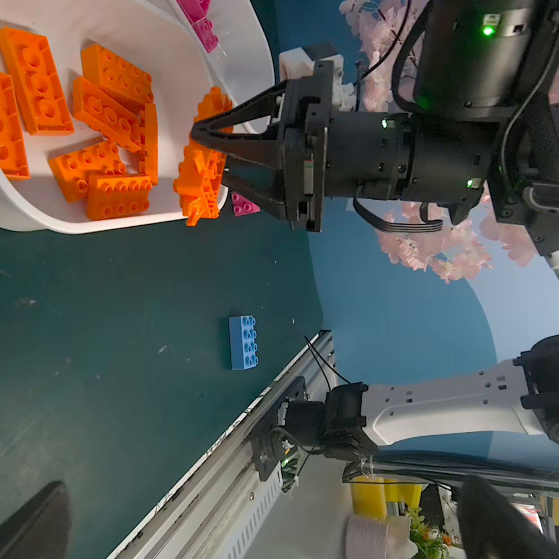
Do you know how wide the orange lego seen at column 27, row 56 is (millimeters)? 33 millimeters
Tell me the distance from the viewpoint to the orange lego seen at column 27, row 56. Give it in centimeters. 26.5 centimeters
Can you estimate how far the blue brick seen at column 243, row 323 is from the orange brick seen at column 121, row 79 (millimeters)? 283 millimeters
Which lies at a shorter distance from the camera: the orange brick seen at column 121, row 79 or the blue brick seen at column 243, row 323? The orange brick
